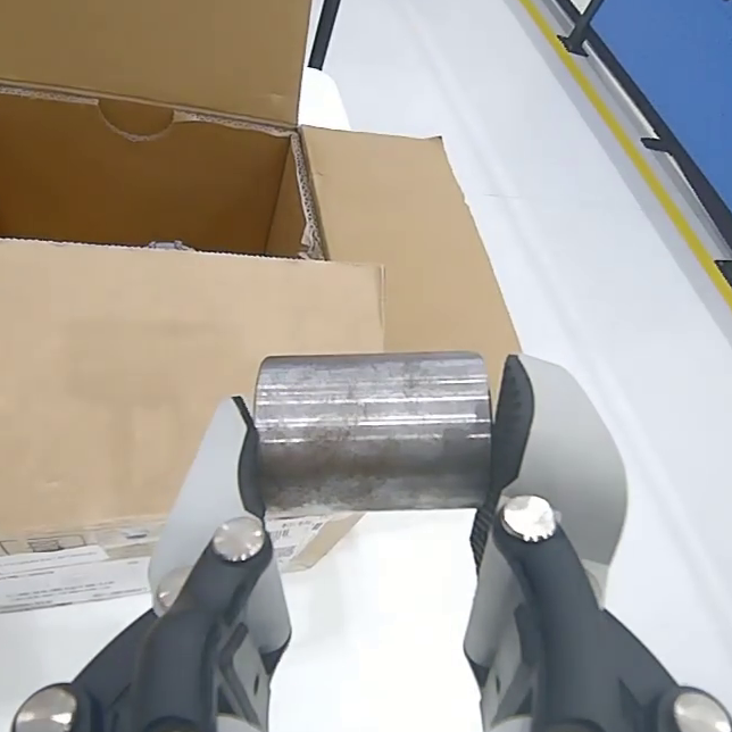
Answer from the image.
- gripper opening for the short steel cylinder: 3.4 centimetres
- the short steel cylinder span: 5.0 centimetres
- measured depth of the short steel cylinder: 11.3 centimetres
